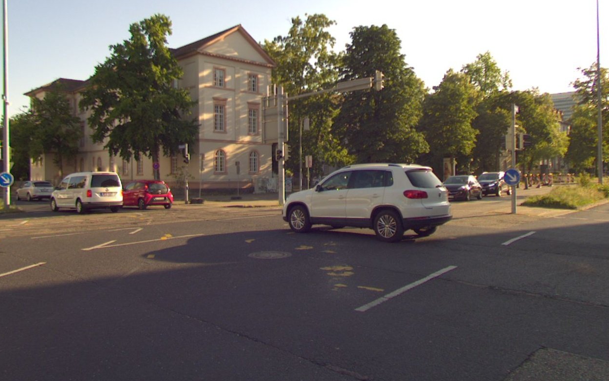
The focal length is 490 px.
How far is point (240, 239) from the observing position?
10.7 m

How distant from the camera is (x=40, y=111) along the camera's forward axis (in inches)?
2306

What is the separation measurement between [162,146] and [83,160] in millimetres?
19384

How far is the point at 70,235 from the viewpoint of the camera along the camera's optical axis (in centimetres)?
1226

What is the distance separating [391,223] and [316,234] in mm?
2137

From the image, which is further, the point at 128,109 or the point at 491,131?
the point at 491,131

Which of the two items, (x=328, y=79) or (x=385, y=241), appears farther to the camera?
(x=328, y=79)

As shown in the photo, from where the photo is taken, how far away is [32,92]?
5740cm

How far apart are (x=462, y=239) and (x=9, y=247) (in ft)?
31.6

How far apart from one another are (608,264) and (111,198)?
1823 cm

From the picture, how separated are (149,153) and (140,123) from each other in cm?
512

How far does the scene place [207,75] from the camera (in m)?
44.2

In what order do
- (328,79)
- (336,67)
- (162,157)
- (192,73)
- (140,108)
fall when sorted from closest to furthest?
(140,108)
(192,73)
(162,157)
(336,67)
(328,79)

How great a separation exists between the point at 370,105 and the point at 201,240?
37260 mm

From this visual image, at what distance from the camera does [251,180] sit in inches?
1741

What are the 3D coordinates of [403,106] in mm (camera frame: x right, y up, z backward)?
(9294, 7614, -45384)

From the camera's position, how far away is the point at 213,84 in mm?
44620

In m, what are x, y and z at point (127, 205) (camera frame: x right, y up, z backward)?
(-7.73, -0.63, -21.07)

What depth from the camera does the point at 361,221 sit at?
10854 mm

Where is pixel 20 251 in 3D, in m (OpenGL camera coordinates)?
(-5.49, -1.14, -9.33)

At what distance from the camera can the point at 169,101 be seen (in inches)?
1540

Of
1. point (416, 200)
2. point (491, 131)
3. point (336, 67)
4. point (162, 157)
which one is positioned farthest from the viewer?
point (491, 131)
